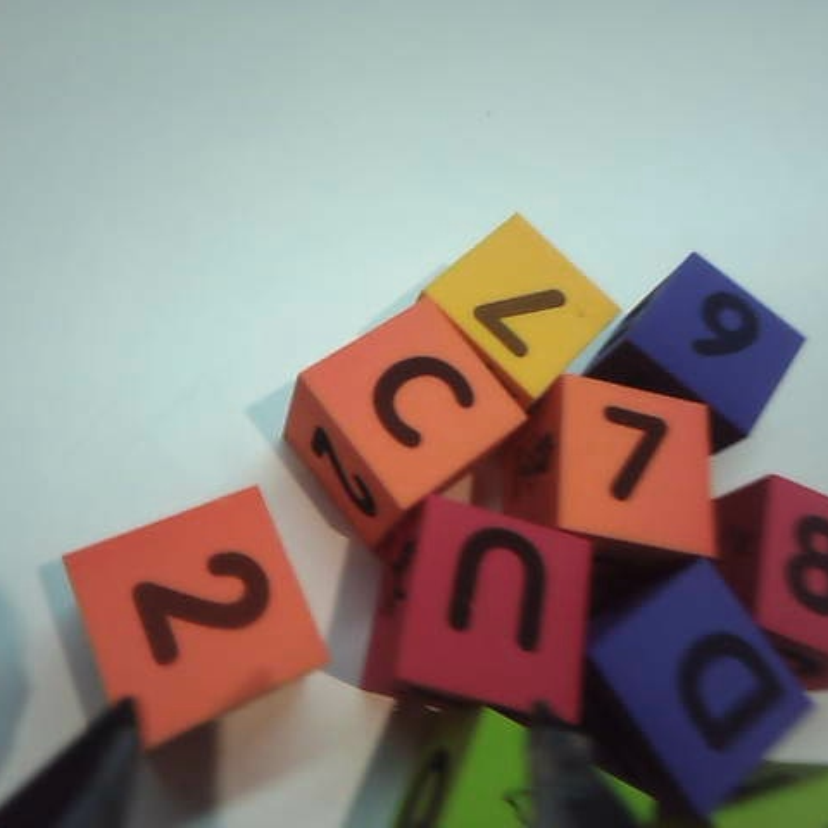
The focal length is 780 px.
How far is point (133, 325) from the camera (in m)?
0.27
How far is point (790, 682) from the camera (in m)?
0.22
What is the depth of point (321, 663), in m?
0.20
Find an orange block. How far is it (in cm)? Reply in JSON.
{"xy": [192, 602], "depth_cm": 19.3}
